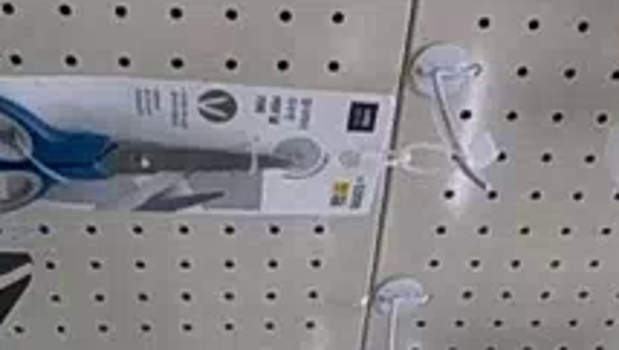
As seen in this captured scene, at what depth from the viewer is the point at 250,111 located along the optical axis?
0.27 m

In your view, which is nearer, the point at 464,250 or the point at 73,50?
the point at 73,50

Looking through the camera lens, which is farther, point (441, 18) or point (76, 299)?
point (76, 299)

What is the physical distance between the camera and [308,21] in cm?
33.4

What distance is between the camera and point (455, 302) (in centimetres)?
46.3

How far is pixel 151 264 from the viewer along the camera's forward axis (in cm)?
41.8

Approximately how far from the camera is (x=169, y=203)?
298mm

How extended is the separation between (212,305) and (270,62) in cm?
18.6

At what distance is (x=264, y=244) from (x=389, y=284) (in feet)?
0.31

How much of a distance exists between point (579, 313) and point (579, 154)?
0.477 ft

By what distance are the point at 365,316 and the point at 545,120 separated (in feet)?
0.62

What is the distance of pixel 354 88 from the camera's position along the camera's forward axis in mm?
358

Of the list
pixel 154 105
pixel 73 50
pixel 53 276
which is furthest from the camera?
pixel 53 276

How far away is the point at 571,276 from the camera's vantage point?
456 mm

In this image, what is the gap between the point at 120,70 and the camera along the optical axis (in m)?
0.34

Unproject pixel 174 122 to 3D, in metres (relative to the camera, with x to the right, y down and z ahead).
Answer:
(-0.058, -0.023, 0.269)

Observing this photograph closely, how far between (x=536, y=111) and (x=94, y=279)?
30.2cm

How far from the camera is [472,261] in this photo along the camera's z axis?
1.464 feet

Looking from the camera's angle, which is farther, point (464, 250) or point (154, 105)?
point (464, 250)

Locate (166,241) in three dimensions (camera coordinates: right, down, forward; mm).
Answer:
(-92, 42, 408)

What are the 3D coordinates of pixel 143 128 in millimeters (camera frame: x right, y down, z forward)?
(-72, -20, 269)

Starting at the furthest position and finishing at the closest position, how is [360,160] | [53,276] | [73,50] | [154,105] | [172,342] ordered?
1. [172,342]
2. [53,276]
3. [73,50]
4. [360,160]
5. [154,105]

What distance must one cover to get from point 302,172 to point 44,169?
112mm
